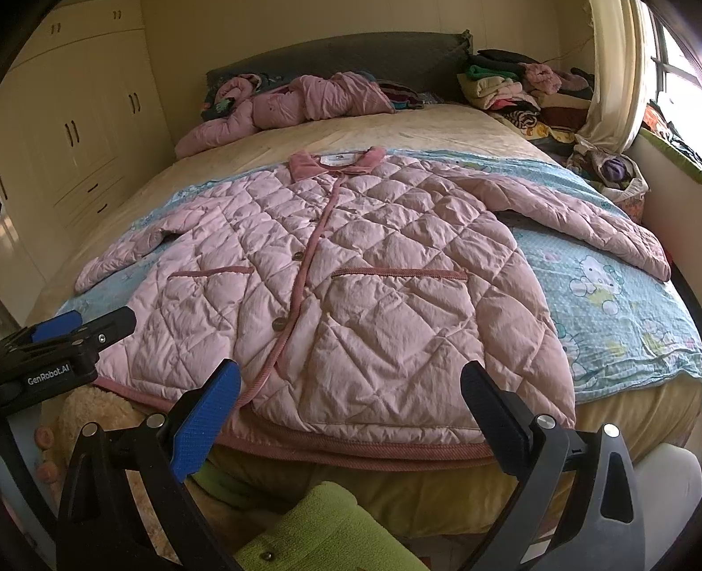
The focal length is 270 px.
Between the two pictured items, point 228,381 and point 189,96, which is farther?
point 189,96

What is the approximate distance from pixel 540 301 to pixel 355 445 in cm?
22.5

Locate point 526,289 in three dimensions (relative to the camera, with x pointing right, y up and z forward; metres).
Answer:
(0.183, -0.004, 0.242)

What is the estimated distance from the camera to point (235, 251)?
1.173 feet

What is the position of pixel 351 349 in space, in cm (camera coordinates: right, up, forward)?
(0.0, -5.3, 22.0)

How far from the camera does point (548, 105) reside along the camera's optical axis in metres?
1.070

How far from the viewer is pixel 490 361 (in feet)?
0.652

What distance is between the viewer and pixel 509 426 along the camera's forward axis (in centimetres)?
6.6

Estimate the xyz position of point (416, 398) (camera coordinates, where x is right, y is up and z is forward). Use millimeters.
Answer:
(49, -83, 186)

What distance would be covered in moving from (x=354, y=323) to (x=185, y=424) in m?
0.186

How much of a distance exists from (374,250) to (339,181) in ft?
0.906

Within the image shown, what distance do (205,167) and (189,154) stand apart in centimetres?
55.1

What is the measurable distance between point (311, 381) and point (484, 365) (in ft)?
0.467

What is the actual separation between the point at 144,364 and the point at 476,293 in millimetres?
369

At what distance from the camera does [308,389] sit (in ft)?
0.673

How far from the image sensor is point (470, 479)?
6.71 inches

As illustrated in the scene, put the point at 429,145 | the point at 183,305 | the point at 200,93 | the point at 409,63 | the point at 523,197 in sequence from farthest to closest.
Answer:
the point at 200,93
the point at 409,63
the point at 429,145
the point at 523,197
the point at 183,305

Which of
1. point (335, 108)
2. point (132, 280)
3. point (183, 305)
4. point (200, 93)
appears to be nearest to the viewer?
point (183, 305)

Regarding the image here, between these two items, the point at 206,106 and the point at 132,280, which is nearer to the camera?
the point at 132,280

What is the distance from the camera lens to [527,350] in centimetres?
19.5

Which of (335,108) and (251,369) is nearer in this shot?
(251,369)

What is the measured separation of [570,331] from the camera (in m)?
0.229

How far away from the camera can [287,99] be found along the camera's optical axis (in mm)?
1261
